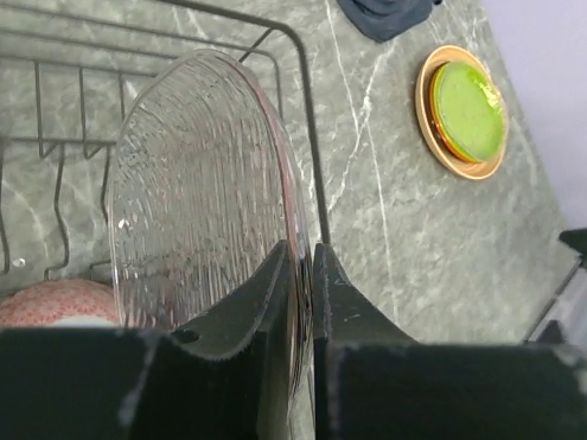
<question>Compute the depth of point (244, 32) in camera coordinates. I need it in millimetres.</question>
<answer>489 mm</answer>
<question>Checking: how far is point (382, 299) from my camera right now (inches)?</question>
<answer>21.8 in</answer>
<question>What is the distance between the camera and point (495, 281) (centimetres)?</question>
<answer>68.5 cm</answer>
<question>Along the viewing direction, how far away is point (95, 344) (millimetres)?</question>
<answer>35 mm</answer>
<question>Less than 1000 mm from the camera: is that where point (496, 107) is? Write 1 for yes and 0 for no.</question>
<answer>1</answer>
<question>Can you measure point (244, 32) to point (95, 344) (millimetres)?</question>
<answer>501 mm</answer>
